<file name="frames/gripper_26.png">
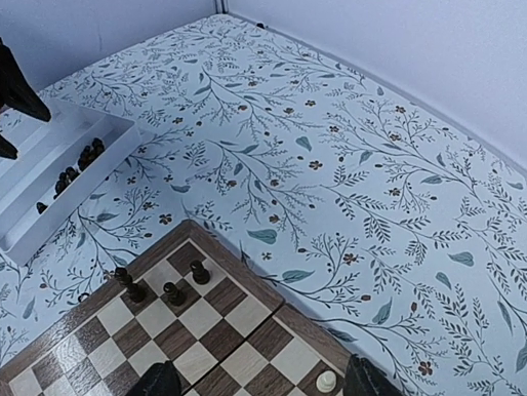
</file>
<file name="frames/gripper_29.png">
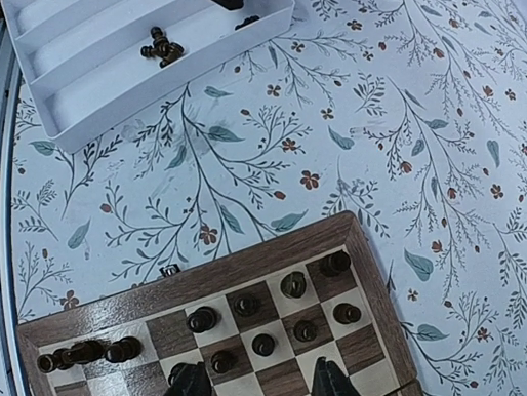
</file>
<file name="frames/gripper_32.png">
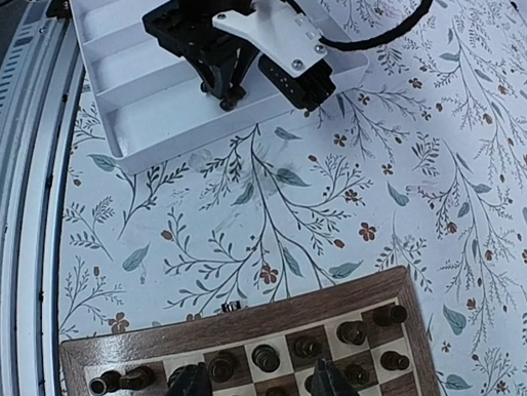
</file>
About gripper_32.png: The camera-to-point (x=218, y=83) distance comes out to 285 millimeters.
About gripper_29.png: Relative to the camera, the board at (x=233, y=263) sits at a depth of 246 millimeters.
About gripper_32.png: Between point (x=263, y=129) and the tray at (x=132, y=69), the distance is 160 millimeters.
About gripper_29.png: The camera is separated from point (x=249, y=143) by 300 millimeters.
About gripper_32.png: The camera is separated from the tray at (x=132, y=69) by 343 millimeters.
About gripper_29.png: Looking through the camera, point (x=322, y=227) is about 257 millimeters away.
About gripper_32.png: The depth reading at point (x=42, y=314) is 254 millimeters.
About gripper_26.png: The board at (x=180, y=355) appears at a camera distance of 274 millimeters.
